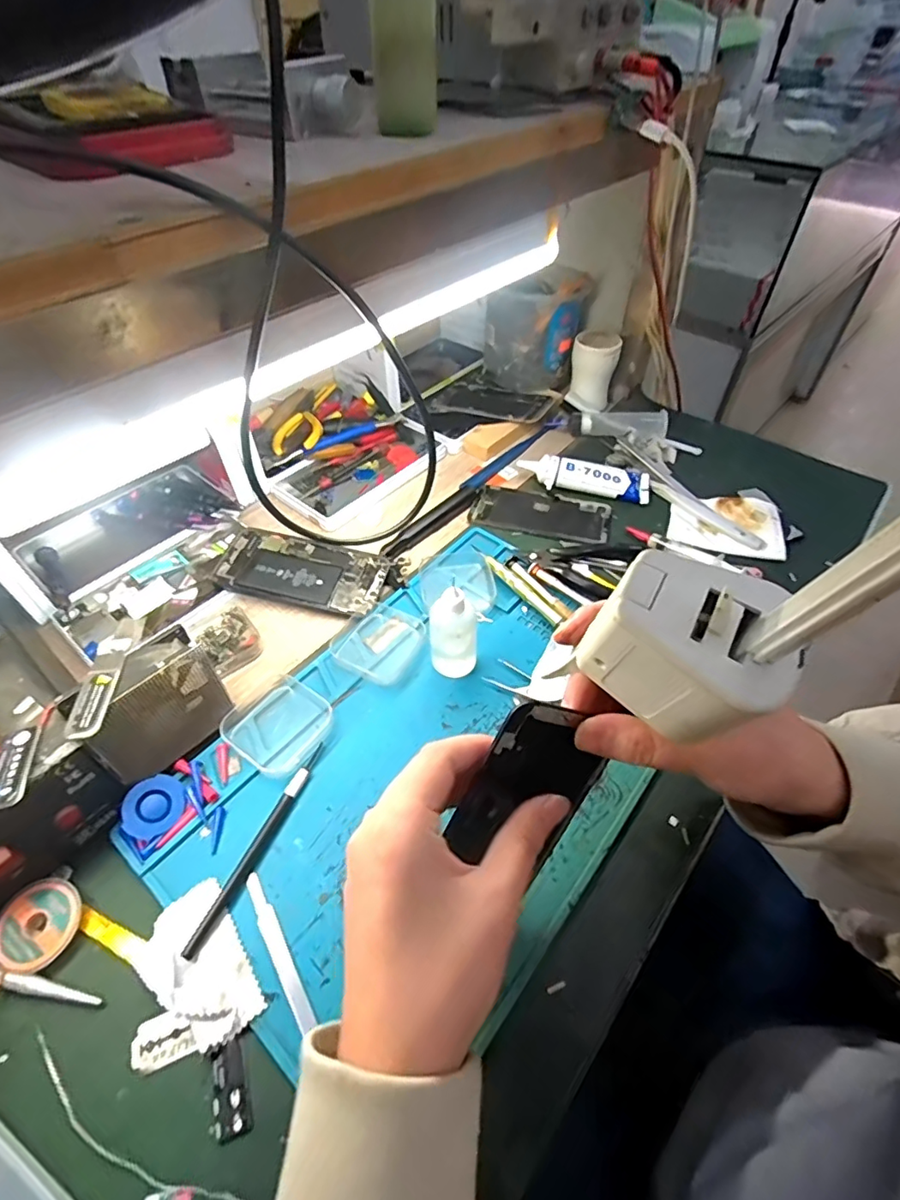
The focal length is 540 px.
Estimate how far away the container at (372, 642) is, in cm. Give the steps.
Opposite edges: (343, 633), (411, 670)
Real size parallel to the image plane ≈ 6.1 cm
Size in pixels = √((411 − 343)² + (670 − 633)²) = 77 px
Depth = focal length × real size ÷ size in pixels = 540 × 6.1 ÷ 77 = 42.8 cm
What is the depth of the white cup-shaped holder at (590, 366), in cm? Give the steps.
Opposite edges: (599, 332), (588, 411)
Real size parallel to the image plane ≈ 9.6 cm
Size in pixels = √((599 − 588)² + (411 − 332)²) = 80 px
Depth = focal length × real size ÷ size in pixels = 540 × 9.6 ÷ 80 = 64.8 cm
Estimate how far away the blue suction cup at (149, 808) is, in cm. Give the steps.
Opposite edges: (153, 776), (153, 839)
Real size parallel to the image plane ≈ 4.0 cm
Size in pixels = 839 − 776 = 63 px
Depth = focal length × real size ÷ size in pixels = 540 × 4.0 ÷ 63 = 34.3 cm
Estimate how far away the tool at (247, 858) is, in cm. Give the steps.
Opposite edges: (320, 749), (186, 961)
Real size parallel to the image plane ≈ 15.7 cm
Size in pixels = √((320 − 186)² + (961 − 749)²) = 251 px
Depth = focal length × real size ÷ size in pixels = 540 × 15.7 ÷ 251 = 33.8 cm
